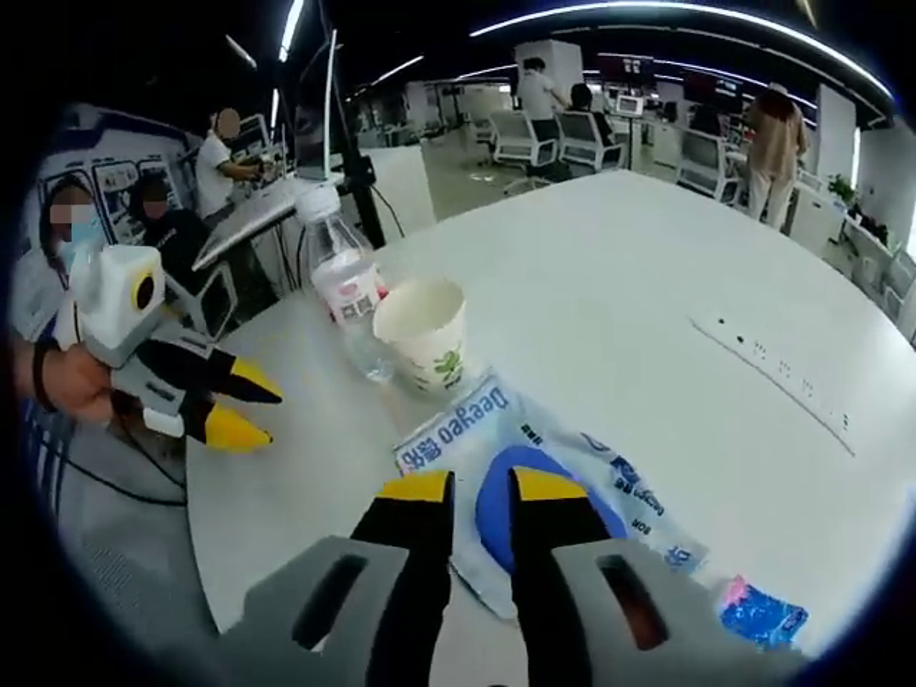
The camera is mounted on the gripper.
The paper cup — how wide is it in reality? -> 6cm
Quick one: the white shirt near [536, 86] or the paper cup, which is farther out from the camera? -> The white shirt
